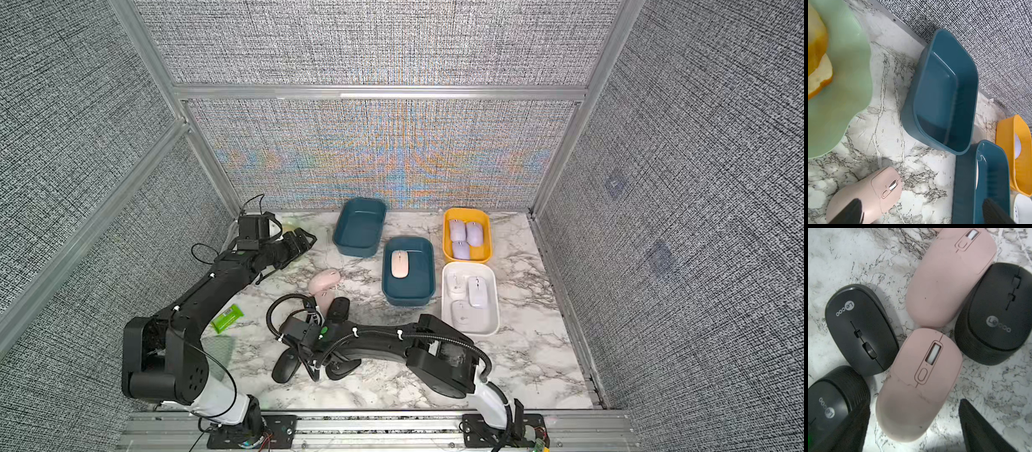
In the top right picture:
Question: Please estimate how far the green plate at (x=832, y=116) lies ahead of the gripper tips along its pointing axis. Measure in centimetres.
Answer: 10.7 centimetres

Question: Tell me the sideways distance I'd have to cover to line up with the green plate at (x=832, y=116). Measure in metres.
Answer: left by 0.110 metres

